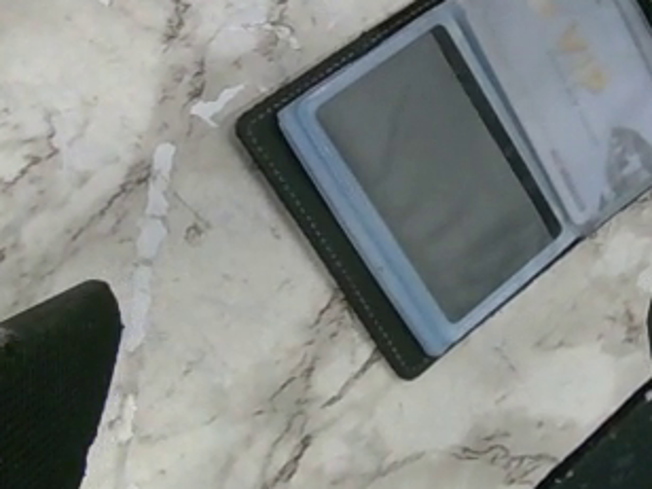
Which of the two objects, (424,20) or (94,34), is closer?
(94,34)

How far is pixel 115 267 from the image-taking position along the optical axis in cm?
28.2

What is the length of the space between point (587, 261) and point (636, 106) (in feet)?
0.193

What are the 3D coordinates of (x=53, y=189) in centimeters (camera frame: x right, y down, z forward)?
(-7.8, -1.7, 27.5)

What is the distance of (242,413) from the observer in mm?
297

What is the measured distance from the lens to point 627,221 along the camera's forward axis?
332 mm

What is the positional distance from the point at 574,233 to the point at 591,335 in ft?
0.137

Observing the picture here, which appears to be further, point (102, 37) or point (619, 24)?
point (619, 24)

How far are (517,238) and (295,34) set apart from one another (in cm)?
10.1

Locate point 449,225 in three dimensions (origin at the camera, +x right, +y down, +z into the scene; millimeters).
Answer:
(42, -7, 301)

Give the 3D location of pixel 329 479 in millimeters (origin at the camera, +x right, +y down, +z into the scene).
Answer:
(2, 76, 308)

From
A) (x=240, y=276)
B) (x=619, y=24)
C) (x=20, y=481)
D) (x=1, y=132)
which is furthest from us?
(x=619, y=24)

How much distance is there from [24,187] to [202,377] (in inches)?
3.05

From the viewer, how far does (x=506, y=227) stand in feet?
1.009

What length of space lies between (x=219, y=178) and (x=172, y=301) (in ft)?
0.131

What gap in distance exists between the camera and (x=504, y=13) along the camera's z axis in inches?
11.86

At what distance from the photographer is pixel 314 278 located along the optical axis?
0.984 ft

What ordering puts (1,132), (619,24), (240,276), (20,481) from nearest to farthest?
(20,481)
(1,132)
(240,276)
(619,24)

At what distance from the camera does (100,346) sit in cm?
14.6

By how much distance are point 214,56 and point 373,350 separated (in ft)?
0.355

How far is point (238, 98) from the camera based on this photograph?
0.945ft

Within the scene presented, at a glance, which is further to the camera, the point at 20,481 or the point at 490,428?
the point at 490,428

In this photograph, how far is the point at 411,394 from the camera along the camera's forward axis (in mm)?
314
